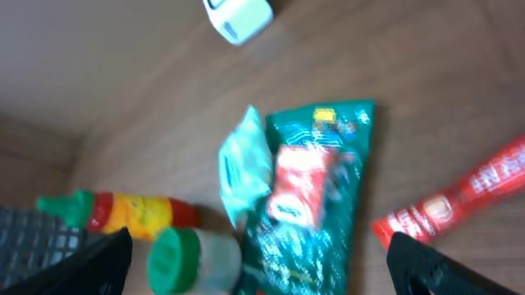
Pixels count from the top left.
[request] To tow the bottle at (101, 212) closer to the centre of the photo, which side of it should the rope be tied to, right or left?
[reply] right
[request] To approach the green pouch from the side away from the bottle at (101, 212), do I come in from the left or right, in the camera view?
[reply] right
